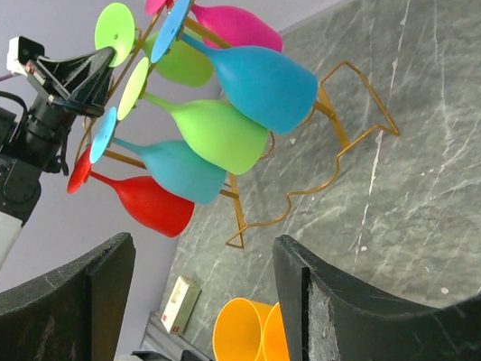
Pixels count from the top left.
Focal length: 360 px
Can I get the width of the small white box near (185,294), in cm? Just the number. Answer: 5.9
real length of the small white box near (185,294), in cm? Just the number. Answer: 12.0
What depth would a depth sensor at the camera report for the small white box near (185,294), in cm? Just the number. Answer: 74.1
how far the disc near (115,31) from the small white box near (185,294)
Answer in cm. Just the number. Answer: 51.3
